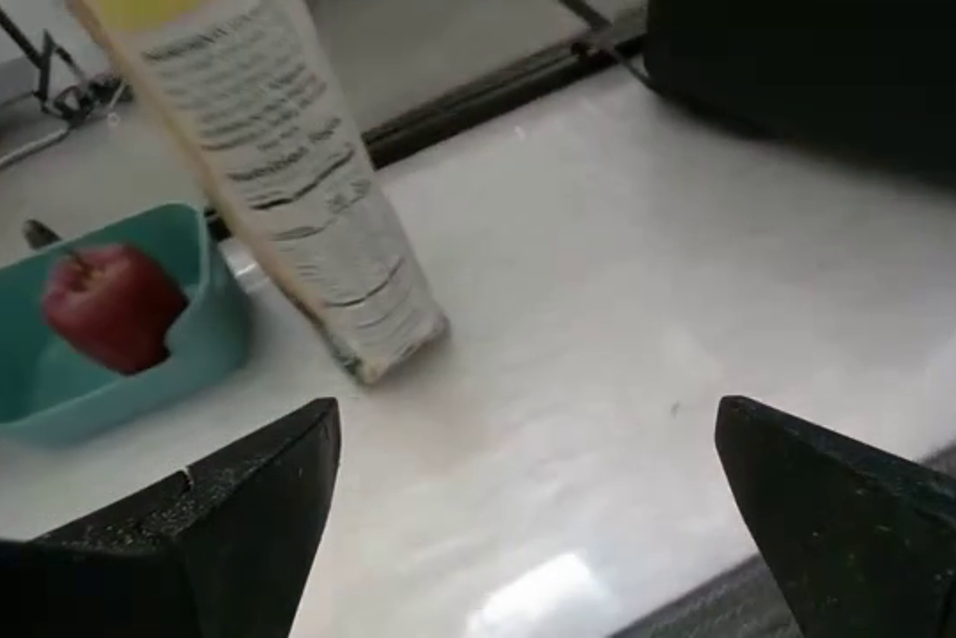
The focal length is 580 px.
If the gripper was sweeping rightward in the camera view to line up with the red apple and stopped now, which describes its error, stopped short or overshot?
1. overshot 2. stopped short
1
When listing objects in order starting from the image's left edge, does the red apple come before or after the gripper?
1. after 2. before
2
